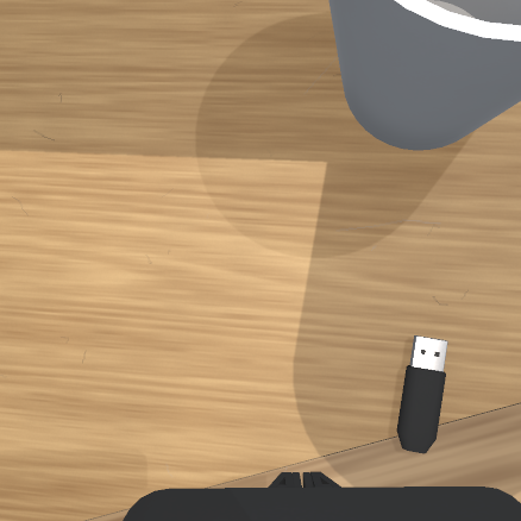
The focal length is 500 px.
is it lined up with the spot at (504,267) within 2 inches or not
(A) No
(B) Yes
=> A
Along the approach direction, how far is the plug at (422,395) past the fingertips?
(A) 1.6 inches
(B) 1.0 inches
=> A
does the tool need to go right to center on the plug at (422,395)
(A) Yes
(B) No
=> A
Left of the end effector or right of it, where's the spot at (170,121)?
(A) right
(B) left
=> B
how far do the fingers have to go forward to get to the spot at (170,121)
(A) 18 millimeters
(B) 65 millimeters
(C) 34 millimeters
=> B
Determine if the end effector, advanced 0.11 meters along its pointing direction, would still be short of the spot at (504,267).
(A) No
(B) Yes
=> A
